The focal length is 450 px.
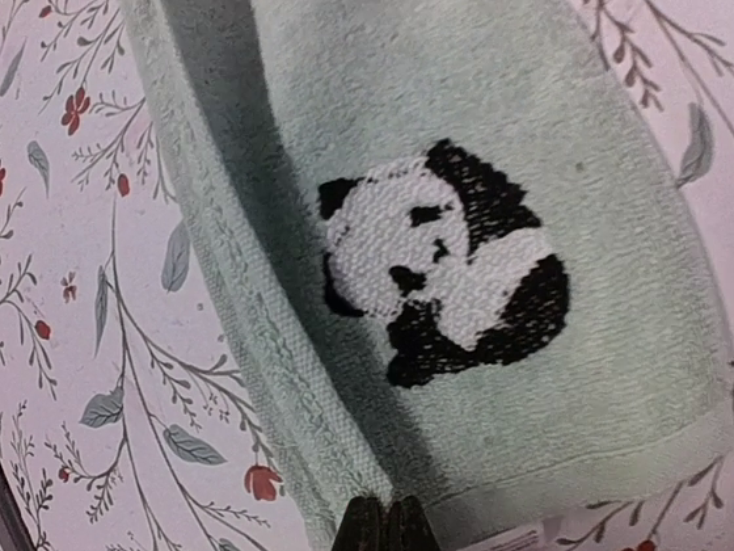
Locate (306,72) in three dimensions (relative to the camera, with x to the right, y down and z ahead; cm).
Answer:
(-1.7, -5.6, 11.6)

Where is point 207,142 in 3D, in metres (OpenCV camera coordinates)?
(-0.045, -0.038, 0.117)

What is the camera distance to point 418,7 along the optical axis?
0.356ft

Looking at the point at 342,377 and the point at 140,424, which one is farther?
the point at 140,424

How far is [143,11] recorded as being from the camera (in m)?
0.13

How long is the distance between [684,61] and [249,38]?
0.13 metres

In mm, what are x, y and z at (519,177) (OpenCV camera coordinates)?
(37, -24, 103)

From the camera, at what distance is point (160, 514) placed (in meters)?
0.13

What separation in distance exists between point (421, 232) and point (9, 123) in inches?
7.76

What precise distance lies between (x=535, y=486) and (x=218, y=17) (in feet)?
0.55

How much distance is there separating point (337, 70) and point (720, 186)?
10.9 centimetres

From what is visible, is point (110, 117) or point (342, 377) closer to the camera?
point (342, 377)

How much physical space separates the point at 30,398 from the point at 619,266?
218 mm

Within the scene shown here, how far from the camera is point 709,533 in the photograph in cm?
9.0

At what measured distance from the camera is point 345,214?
0.370ft

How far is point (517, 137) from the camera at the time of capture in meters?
0.10

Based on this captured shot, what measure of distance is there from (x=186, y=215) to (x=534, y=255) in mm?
95

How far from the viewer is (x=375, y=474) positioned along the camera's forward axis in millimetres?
98

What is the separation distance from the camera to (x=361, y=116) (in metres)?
0.11

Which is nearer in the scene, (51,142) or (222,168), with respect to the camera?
(222,168)

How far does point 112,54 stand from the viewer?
139mm
